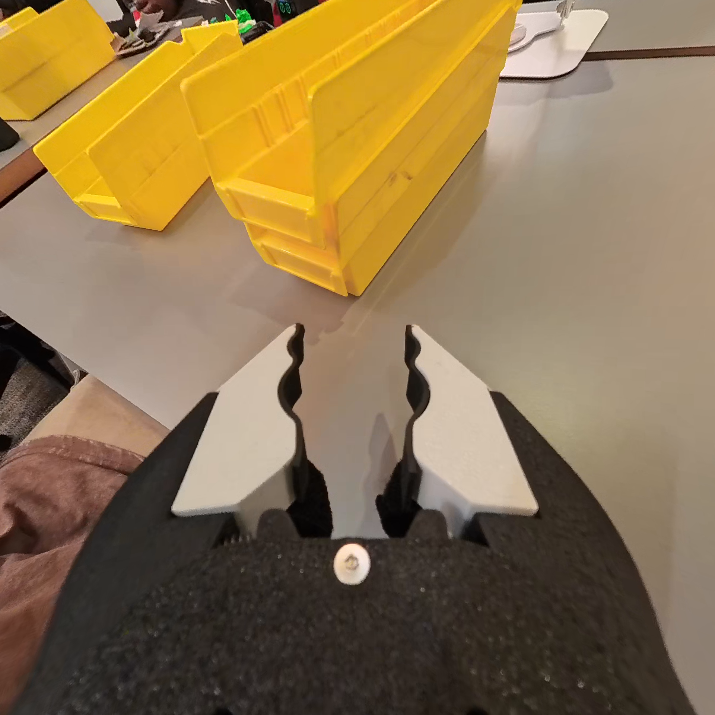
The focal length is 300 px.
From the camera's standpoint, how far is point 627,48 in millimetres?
352

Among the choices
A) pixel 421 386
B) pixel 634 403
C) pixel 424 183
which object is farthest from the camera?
pixel 424 183

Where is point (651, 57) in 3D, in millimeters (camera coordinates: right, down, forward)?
(328, -336, 335)

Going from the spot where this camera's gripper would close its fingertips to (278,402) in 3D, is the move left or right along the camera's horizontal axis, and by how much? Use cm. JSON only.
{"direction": "left", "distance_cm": 2.2}

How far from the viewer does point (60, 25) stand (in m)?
0.62

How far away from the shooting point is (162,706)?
3.7cm

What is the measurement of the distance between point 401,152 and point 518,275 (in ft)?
0.43

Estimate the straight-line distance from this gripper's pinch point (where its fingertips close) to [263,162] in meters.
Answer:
0.17

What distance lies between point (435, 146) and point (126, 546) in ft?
1.00

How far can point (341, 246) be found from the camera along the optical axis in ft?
0.67

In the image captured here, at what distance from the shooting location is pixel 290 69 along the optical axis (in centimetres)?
21.7

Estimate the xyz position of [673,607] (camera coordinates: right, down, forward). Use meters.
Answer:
(0.149, 0.118, 0.141)

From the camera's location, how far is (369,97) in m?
0.16

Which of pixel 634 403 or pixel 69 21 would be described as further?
pixel 69 21

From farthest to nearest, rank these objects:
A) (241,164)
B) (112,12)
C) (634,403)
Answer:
(112,12), (241,164), (634,403)

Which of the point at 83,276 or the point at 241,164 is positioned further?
the point at 83,276

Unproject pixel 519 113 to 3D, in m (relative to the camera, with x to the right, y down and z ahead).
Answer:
(0.184, -0.277, 0.340)

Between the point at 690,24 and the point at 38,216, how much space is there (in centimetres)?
92.5

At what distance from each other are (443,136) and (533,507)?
0.29 metres

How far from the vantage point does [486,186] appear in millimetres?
298

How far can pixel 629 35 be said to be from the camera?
363 millimetres

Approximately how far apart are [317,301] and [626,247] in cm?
25.3

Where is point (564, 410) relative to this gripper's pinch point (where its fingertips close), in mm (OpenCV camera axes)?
(132, 49, 38)

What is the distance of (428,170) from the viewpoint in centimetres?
25.9

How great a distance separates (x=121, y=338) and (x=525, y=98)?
20.67 inches

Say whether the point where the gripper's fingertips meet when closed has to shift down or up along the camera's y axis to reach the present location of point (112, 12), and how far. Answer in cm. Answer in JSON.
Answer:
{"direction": "up", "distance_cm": 96.2}

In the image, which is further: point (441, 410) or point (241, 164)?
point (241, 164)
